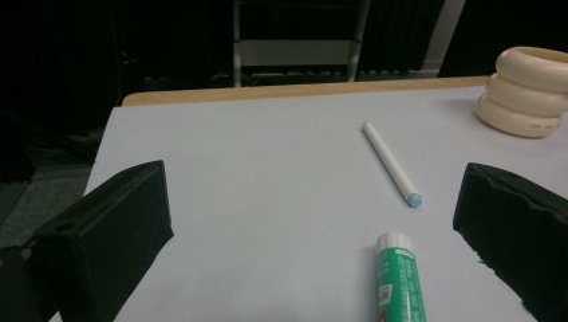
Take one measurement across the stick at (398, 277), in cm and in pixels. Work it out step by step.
Real size: about 2.4 cm
Edge pixels: (376, 279), (416, 276)
Size in pixels = sqrt((416 - 376)^2 + (279 - 276)^2) = 40 px
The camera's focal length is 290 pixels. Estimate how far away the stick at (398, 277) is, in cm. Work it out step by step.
Depth = focal length * real size / size in pixels = 290 * 2.4 / 40 = 17.4 cm
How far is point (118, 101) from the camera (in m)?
1.31
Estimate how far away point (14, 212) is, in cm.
103.6
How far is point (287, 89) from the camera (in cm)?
52.4
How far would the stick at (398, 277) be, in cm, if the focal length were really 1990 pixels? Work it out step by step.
Depth = focal length * real size / size in pixels = 1990 * 2.4 / 40 = 119.4 cm
